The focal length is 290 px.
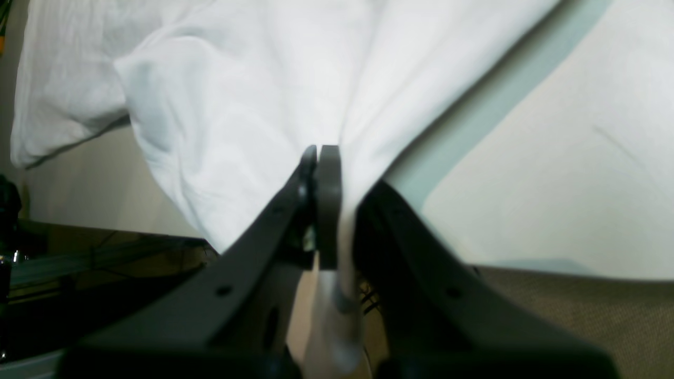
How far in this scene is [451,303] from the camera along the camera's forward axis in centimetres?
5.5

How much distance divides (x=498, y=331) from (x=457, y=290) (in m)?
0.011

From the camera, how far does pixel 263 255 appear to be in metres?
0.067

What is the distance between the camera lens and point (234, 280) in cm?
6.1

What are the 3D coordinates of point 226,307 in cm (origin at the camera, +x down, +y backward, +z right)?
(2.2, -5.4, -2.1)

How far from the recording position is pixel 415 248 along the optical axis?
0.233 ft

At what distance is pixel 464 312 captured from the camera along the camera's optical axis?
2.08 inches

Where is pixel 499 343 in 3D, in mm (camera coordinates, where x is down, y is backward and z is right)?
(25, -46, 26)

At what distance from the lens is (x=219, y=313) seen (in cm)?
5.2

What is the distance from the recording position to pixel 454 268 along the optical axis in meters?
0.064

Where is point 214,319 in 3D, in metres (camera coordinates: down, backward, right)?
(0.023, -0.051, -0.022)

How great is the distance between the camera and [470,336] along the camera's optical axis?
4.8cm

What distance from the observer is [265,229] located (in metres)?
0.077
